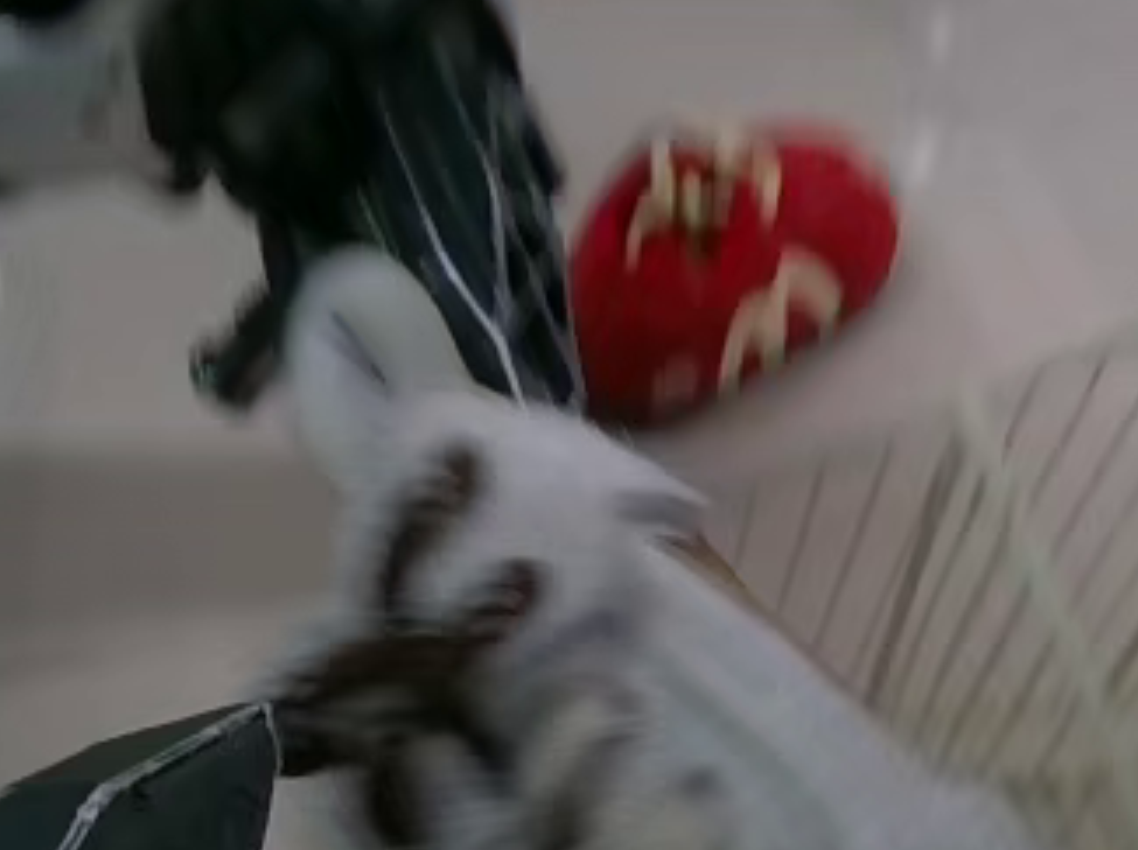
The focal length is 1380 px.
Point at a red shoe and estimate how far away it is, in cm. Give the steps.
Location: (730, 253)
Edges: (712, 142), (754, 373)
Apparent size = √((754 − 712)² + (373 − 142)²) = 235 px
Physical size ≈ 7.4 cm
Distance = focal length × physical size ÷ apparent size = 1380 × 7.4 ÷ 235 = 43.5 cm
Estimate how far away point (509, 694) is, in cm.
12.0
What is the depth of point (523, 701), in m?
0.119
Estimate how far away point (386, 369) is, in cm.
16.3
